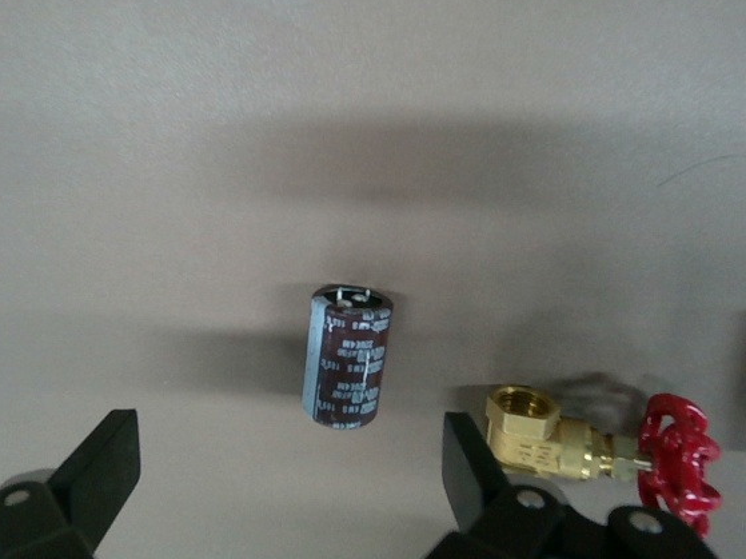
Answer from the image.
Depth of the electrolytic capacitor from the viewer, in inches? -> approx. 7.2 inches
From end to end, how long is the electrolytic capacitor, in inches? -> approx. 2.1 inches
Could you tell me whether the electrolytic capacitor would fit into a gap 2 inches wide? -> yes
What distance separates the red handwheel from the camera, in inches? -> approx. 6.6 inches
